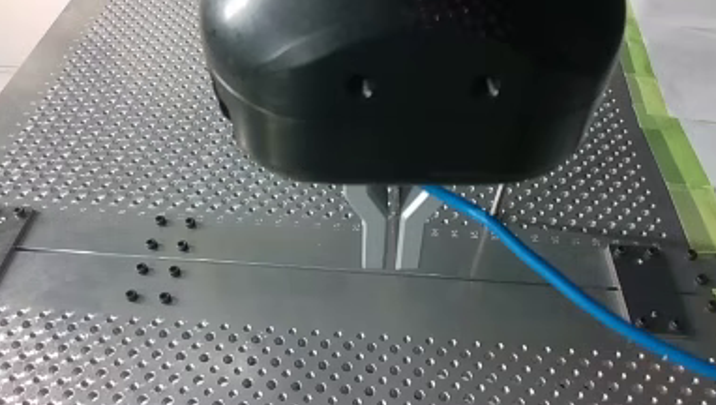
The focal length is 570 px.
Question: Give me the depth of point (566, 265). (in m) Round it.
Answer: About 0.55 m from the camera.

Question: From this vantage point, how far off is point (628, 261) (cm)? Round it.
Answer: 55 cm or so.

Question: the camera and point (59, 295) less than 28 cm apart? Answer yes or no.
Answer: No.

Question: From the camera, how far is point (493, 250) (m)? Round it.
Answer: It's about 0.56 m away.

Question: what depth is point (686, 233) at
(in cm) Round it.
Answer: The depth is 59 cm.

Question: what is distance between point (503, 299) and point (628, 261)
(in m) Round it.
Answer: Looks like 0.13 m.

